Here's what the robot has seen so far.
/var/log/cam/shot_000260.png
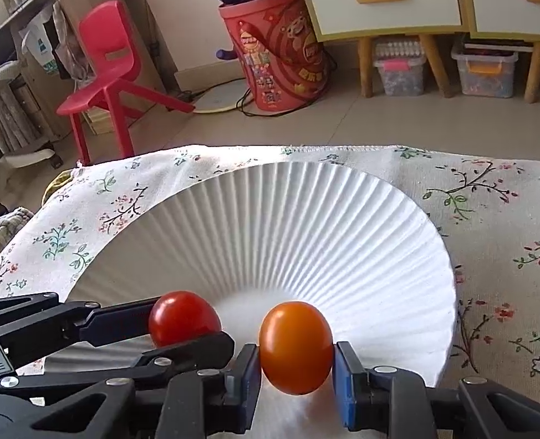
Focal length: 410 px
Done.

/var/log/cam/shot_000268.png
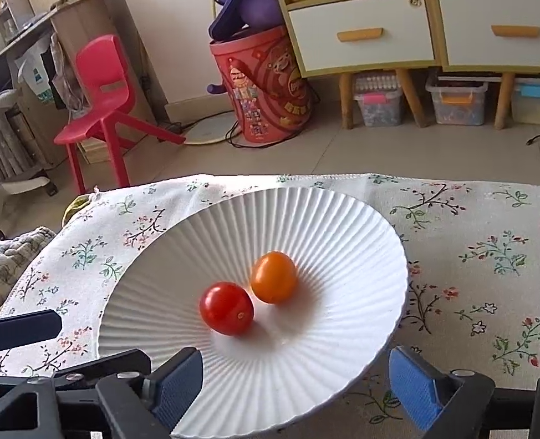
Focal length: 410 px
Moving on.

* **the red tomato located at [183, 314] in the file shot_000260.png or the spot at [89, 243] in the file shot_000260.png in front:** The red tomato located at [183, 314] in the file shot_000260.png.
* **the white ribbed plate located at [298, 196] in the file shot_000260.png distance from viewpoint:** 240 millimetres.
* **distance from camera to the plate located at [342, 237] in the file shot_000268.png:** 285 millimetres.
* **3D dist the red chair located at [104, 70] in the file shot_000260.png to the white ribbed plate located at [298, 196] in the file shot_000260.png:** 1362 millimetres.
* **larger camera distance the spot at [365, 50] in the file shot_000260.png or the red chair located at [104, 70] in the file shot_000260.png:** The red chair located at [104, 70] in the file shot_000260.png.
